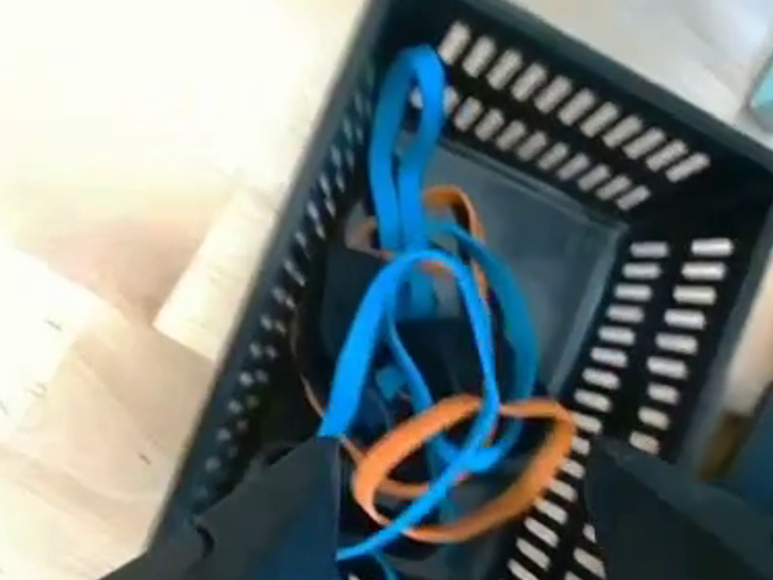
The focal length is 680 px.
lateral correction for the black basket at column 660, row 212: right
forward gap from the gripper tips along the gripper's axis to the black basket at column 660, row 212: 10.3 centimeters
